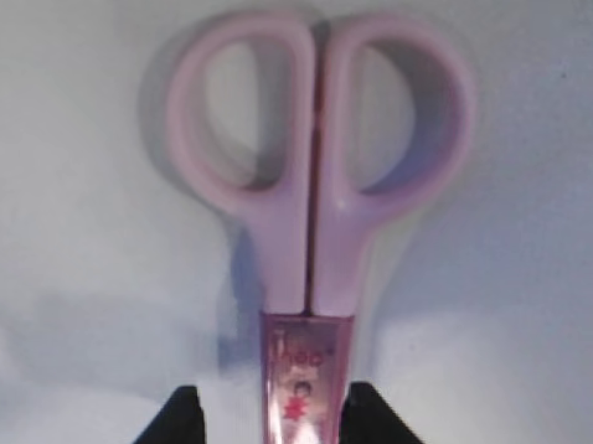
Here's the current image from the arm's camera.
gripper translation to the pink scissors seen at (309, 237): 1 cm to the right, 3 cm up, 1 cm forward.
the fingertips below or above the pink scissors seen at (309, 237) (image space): Below.
